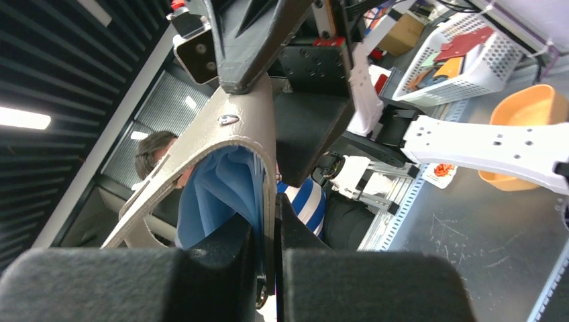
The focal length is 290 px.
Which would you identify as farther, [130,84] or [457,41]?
[130,84]

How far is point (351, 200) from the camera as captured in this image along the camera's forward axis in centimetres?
101.5

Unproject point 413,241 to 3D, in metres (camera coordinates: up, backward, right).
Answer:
(-0.181, -0.631, 0.290)

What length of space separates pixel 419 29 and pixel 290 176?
145.52 inches

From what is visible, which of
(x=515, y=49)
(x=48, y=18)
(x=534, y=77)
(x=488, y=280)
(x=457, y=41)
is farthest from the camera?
(x=48, y=18)

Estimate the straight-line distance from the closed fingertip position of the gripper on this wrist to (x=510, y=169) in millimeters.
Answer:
335

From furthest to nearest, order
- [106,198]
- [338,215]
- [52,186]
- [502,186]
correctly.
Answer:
[106,198] → [52,186] → [338,215] → [502,186]

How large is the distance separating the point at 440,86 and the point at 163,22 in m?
3.725

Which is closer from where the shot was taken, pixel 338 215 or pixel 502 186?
pixel 502 186

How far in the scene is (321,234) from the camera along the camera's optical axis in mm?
1058

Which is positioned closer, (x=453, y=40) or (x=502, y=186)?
(x=502, y=186)

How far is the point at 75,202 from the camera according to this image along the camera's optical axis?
11.223 ft

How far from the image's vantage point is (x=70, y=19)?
231.7 centimetres

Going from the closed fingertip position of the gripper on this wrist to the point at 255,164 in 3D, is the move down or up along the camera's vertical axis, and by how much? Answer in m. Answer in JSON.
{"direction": "up", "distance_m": 0.018}

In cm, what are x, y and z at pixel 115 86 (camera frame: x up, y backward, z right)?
(84.7, -335.1, -194.1)

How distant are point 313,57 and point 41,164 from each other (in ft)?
11.984

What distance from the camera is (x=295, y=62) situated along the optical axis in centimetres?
19.7

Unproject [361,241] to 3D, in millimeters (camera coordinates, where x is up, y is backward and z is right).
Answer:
(-246, -861, 239)

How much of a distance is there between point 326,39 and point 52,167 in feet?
12.500

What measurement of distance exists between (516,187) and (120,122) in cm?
392.0

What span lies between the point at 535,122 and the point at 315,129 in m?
0.531

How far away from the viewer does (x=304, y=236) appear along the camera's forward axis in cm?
8.6

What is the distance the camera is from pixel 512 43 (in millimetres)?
561

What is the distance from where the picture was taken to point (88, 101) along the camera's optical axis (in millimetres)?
3039

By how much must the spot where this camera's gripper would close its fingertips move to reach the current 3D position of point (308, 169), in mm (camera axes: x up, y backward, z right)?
(14, -18, 21)

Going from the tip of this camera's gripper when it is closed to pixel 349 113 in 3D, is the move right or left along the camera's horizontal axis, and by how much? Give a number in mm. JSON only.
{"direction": "right", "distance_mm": 53}

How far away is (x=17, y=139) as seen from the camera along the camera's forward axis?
8.102 feet
